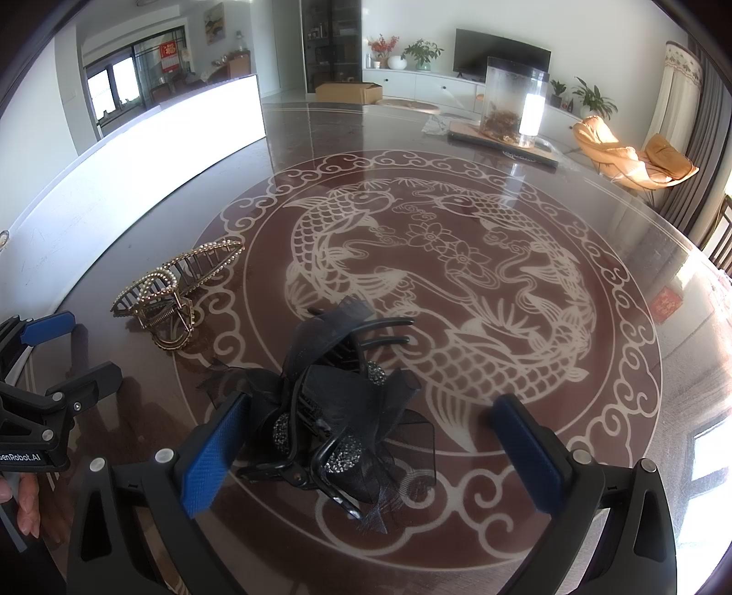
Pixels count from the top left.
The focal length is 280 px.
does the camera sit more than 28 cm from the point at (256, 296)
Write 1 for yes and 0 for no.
0
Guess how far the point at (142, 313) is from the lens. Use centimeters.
12.1 cm
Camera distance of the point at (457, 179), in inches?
9.2 in
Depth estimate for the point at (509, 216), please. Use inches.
7.9 in
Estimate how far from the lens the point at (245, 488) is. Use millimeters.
92 mm
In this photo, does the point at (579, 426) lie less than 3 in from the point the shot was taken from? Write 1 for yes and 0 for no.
0
